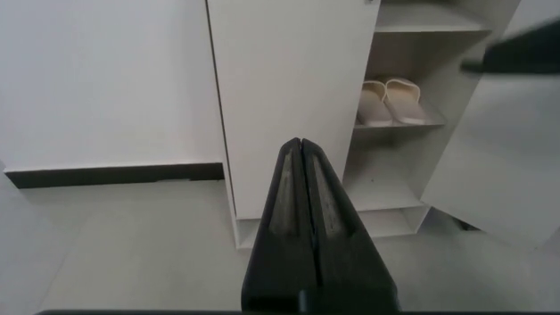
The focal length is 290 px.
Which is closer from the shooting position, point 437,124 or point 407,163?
point 437,124

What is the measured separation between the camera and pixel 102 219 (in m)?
0.803

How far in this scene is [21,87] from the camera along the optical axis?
68.3 centimetres

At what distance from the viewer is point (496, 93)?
1.650ft

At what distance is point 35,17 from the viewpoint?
0.593 meters

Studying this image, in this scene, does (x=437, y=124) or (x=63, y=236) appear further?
(x=63, y=236)

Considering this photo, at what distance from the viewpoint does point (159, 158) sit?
0.861 meters

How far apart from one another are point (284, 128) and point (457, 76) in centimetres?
35.5

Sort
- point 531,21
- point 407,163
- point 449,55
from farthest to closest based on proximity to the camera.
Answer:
1. point 407,163
2. point 449,55
3. point 531,21

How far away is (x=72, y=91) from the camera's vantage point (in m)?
0.702

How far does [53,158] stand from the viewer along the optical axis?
827mm

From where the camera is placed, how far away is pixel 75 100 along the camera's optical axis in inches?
28.27

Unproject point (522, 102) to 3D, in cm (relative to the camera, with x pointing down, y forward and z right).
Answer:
(-9.4, 49.1, 41.2)

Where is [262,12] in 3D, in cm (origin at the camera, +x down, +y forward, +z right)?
(-19.4, 39.0, -2.3)

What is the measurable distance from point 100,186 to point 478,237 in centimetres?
110.8

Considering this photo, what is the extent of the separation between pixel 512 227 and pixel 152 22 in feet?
2.871

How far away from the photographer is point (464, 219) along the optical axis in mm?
646

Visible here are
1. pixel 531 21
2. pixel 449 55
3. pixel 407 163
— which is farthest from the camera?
pixel 407 163

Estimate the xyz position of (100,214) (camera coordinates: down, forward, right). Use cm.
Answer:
(16.3, 81.5, -51.2)

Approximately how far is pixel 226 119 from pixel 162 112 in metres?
0.353

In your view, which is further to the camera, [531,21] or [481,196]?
[481,196]

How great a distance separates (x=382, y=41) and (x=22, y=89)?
873 mm

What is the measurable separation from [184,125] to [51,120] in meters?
0.340
